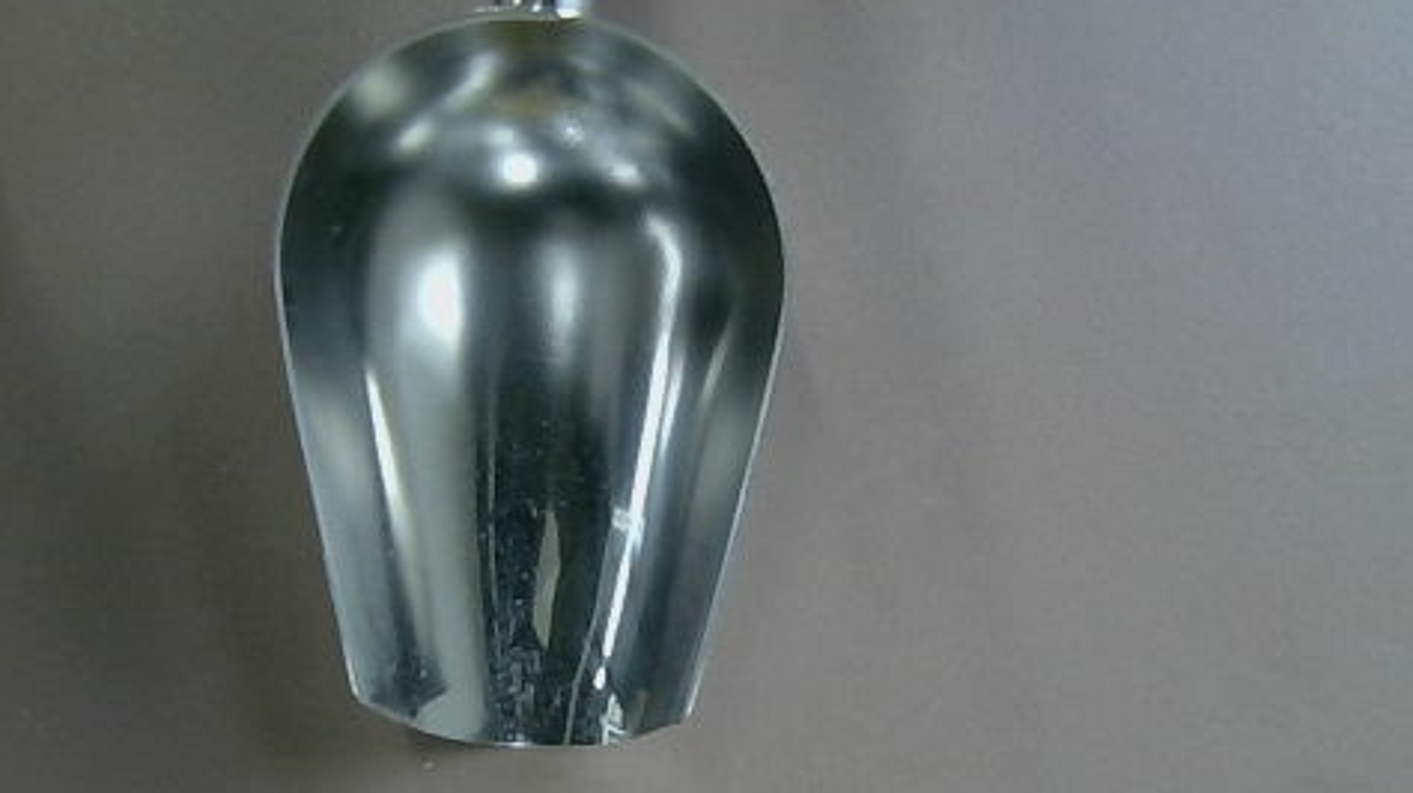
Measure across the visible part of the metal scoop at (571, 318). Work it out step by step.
Real size: about 9.5 cm
Endpoints: (284, 318), (779, 318)
Apparent size = 779 - 284 = 495 px
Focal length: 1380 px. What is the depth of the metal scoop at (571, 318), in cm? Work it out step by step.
Depth = focal length * real size / apparent size = 1380 * 9.5 / 495 = 26.5 cm
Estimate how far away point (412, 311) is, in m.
0.270
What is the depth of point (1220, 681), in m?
0.319
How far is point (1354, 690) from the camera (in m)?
0.321
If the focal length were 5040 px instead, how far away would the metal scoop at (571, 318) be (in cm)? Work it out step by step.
Depth = focal length * real size / apparent size = 5040 * 9.5 / 495 = 96.7 cm
